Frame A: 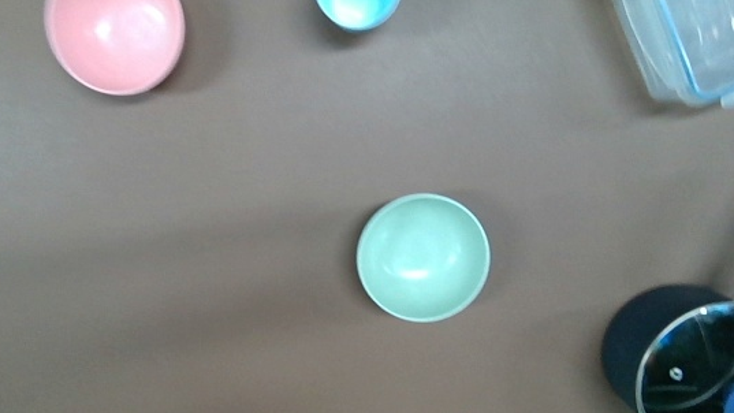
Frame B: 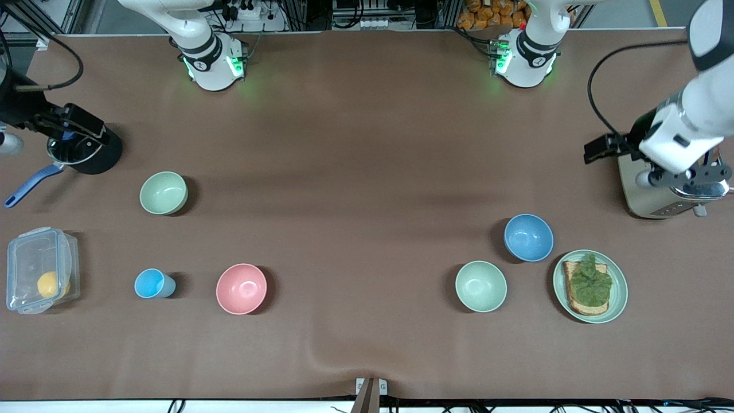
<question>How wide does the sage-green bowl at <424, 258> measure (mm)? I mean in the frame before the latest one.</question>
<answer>143</answer>
